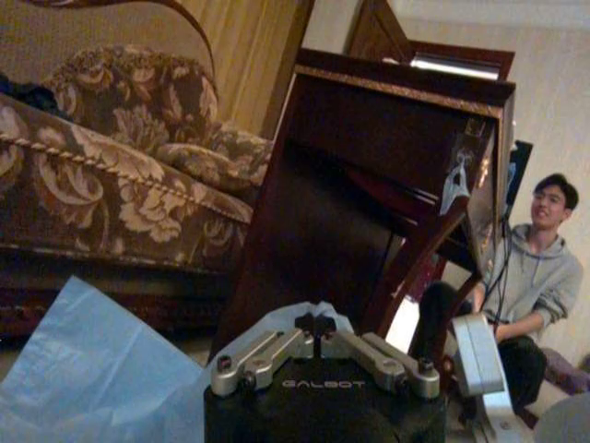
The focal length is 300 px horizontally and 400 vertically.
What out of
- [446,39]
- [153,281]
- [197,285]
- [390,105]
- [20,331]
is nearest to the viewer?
[390,105]

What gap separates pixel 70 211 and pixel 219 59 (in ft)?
7.414

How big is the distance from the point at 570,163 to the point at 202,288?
278.5 cm

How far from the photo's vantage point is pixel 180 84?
152.0cm

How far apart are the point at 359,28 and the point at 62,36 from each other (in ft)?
6.819

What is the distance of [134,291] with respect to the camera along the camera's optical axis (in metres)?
0.937

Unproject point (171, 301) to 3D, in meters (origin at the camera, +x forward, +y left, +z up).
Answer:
(1.045, 0.443, -0.198)

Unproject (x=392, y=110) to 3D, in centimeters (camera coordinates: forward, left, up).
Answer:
(60.1, -18.7, 17.3)

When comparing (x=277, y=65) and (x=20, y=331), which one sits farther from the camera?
(x=277, y=65)

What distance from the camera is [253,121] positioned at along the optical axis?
3.182 meters

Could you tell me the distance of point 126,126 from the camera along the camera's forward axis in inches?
50.58

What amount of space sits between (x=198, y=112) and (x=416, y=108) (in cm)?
133.1

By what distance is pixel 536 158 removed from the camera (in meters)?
2.377

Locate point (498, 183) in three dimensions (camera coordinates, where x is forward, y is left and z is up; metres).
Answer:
(0.725, -0.485, 0.077)

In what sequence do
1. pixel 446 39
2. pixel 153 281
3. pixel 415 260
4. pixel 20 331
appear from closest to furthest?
pixel 415 260 < pixel 20 331 < pixel 153 281 < pixel 446 39

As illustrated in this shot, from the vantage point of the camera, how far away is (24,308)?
28.32 inches

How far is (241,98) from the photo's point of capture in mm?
2980

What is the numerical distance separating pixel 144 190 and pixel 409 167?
67.2cm

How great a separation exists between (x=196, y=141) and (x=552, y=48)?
290.9 centimetres

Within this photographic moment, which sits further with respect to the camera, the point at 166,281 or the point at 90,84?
the point at 90,84

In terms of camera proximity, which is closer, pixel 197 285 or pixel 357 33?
pixel 197 285

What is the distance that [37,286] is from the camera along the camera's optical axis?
0.736 metres

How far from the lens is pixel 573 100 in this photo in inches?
93.13
